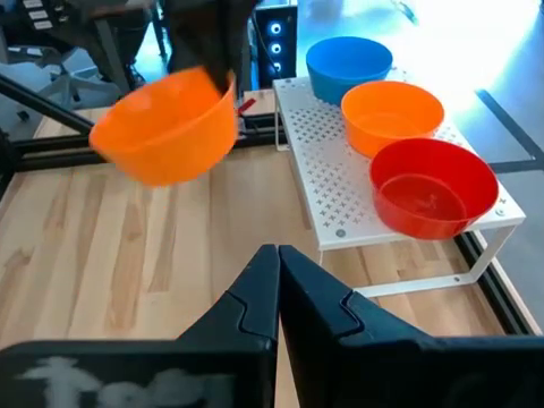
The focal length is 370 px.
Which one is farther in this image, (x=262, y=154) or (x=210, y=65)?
(x=262, y=154)

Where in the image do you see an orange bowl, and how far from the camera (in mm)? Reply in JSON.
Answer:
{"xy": [394, 113], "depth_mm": 489}

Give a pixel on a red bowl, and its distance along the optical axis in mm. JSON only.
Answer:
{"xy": [433, 186], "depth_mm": 419}

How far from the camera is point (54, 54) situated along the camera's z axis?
190.1cm

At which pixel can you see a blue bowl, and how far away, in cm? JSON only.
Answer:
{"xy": [349, 62], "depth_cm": 56.7}

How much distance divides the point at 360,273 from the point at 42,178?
57.8 centimetres

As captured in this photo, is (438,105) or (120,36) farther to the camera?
(120,36)

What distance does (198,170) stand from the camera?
0.259m

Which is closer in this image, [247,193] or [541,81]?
[247,193]

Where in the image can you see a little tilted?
(167, 125)

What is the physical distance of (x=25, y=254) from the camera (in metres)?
0.540

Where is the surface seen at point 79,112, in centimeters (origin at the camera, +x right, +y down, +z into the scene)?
(-42.3, -20.1, 78.2)

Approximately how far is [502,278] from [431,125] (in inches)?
8.73

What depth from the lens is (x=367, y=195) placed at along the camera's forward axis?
0.421 metres

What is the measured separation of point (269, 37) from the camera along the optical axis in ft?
6.992

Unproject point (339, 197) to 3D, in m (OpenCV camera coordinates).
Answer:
(0.075, -0.007, 0.418)

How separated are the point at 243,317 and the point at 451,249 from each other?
0.535 meters

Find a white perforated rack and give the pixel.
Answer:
(365,194)

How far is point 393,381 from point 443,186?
0.412m

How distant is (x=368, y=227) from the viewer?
39.1 cm

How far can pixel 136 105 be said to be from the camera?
0.975ft

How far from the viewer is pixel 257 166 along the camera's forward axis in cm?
65.7
